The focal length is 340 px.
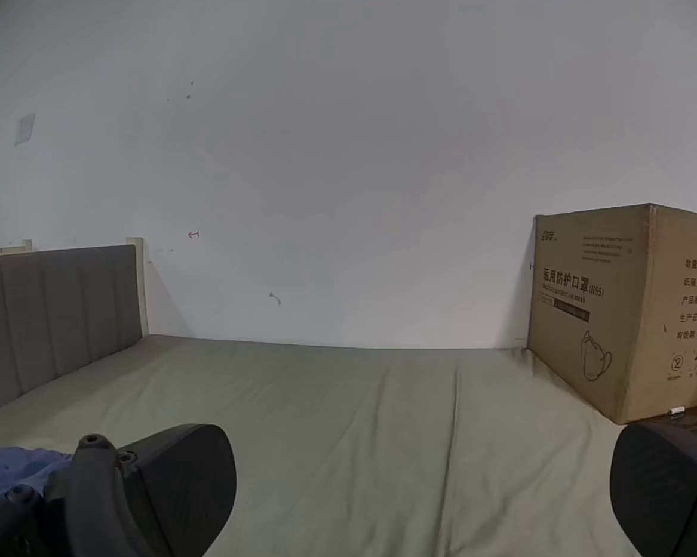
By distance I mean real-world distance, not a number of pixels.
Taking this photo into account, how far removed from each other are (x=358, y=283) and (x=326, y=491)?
77.2 centimetres

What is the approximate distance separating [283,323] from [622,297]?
1055 millimetres

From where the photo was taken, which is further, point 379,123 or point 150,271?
point 150,271

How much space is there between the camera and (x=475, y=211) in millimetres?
1095

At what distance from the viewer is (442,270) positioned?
44.59 inches

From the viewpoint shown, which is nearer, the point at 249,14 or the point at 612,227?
the point at 612,227

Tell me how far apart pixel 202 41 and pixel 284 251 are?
3.163 feet

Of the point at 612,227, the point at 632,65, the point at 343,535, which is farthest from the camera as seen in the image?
the point at 632,65

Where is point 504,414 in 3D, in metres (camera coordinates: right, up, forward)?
(0.334, -0.309, 0.658)

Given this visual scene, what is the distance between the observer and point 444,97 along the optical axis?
1.052 m

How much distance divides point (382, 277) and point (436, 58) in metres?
0.830

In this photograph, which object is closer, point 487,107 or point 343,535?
point 343,535

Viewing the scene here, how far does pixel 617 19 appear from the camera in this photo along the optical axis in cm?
86.8

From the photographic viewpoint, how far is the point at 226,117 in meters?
1.146

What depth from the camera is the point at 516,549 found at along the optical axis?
304mm

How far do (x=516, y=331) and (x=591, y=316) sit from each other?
44.3cm

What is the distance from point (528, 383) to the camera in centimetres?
80.0

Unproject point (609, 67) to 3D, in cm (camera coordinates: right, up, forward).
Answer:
(103.5, 89.8, 92.7)

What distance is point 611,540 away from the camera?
26.2cm

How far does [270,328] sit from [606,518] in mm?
1126

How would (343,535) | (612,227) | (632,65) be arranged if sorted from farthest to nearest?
(632,65)
(612,227)
(343,535)

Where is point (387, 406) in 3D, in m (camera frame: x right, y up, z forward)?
(0.083, -0.294, 0.743)

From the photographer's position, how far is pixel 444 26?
1011 millimetres
